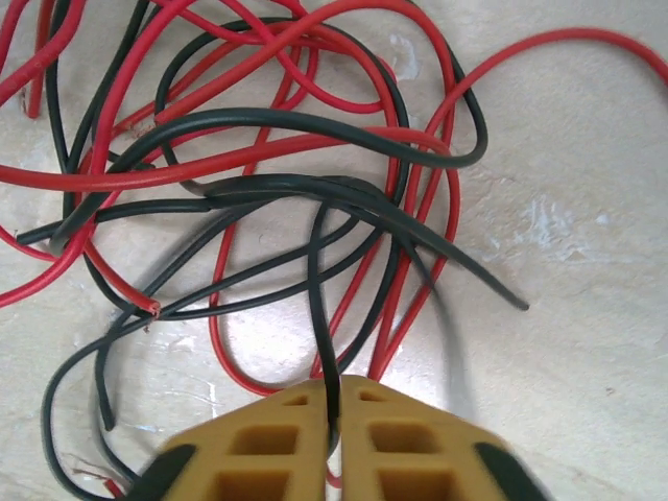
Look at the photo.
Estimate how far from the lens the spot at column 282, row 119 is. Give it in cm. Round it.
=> 7
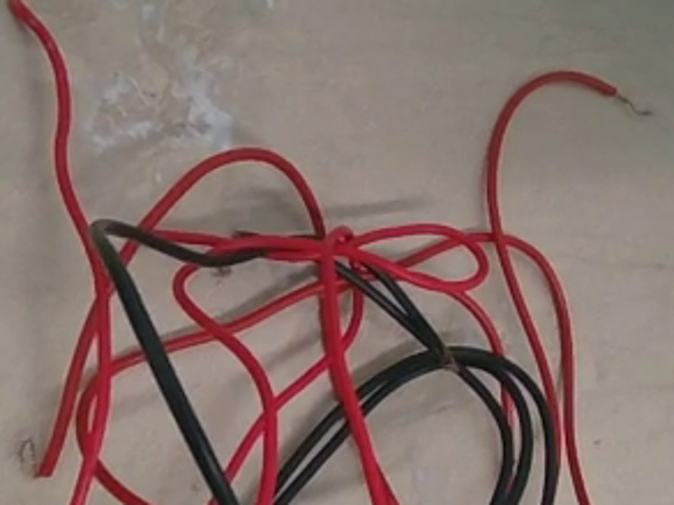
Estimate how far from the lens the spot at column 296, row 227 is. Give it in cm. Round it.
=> 26
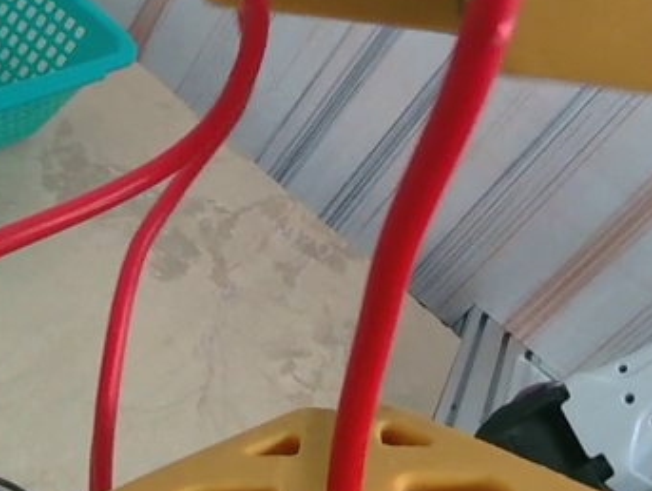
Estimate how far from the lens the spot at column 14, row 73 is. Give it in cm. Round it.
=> 57
